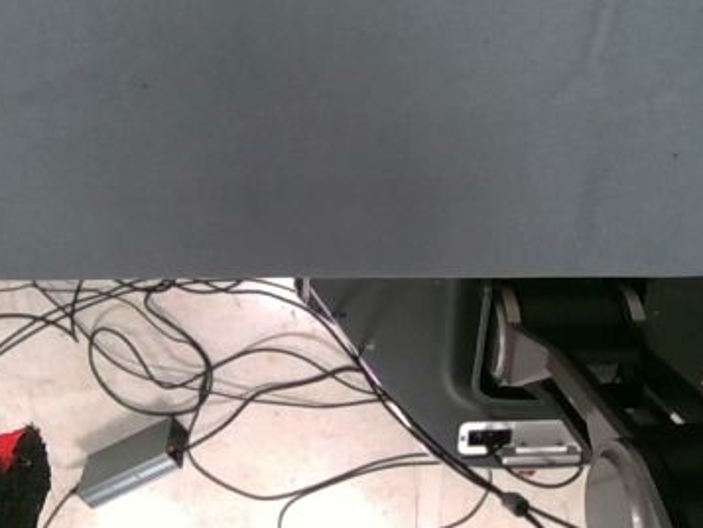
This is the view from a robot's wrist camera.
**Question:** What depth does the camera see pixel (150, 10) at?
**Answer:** about 8.2 in

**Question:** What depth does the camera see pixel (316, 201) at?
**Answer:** about 9.5 in

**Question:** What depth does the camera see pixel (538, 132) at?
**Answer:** about 9.2 in

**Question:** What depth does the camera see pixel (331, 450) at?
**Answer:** about 59.8 in

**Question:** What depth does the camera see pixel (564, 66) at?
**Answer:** about 8.8 in

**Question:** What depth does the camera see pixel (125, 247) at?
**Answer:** about 9.6 in

